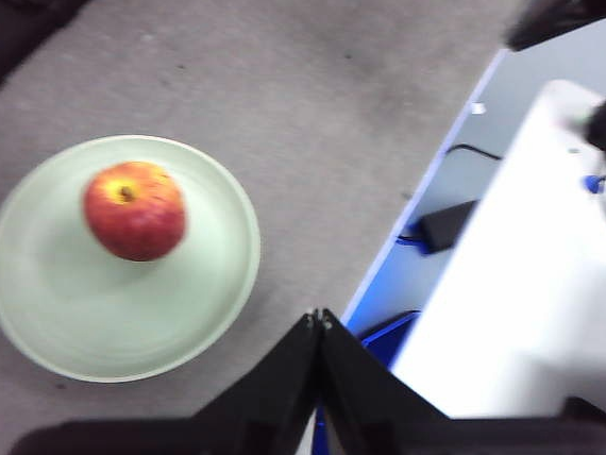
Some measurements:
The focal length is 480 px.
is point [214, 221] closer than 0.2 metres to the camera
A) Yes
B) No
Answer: B)
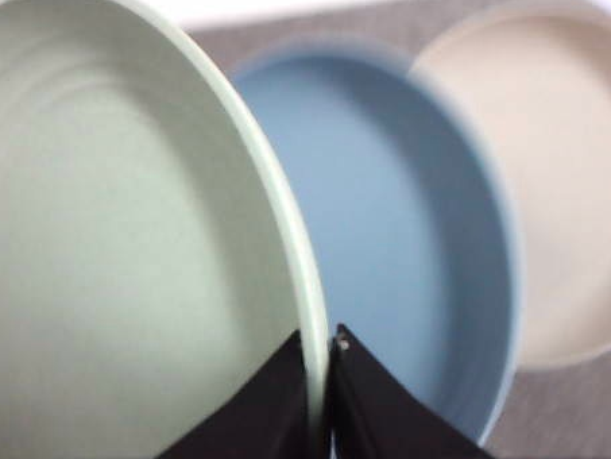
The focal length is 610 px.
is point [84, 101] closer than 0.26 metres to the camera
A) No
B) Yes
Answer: B)
